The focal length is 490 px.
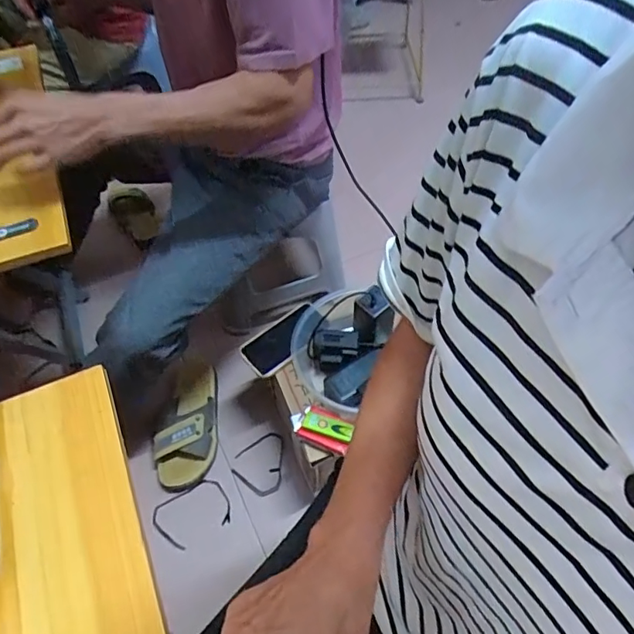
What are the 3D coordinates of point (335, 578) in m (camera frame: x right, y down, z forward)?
(0.010, 0.140, 0.263)

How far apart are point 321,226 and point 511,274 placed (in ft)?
2.771

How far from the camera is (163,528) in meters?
0.870

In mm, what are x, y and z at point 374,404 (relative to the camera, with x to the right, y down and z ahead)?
(43, 65, 362)

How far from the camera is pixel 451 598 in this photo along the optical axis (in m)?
0.308

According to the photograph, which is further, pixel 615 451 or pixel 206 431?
pixel 206 431

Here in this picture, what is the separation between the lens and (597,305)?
0.172 m

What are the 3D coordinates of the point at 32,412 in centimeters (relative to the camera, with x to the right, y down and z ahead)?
(-26.9, 9.0, 46.5)

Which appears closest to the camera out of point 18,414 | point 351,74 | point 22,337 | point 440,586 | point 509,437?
point 509,437

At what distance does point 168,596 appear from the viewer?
2.592ft

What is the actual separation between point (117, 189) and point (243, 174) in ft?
2.114

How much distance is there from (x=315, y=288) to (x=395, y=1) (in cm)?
153.6

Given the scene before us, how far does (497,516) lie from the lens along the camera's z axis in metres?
0.238

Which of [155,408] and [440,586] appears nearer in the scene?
[440,586]

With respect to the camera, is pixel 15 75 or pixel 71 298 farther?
pixel 71 298

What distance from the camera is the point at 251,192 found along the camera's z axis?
0.801 metres

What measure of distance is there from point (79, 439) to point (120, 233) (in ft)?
2.946

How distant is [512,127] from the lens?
0.220 metres

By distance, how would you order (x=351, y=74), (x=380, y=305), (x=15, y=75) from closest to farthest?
(x=380, y=305), (x=15, y=75), (x=351, y=74)

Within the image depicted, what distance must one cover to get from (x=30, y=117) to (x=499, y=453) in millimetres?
633

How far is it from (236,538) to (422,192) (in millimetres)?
745

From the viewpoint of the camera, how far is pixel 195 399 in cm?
97.3

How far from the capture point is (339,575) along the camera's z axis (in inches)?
10.40
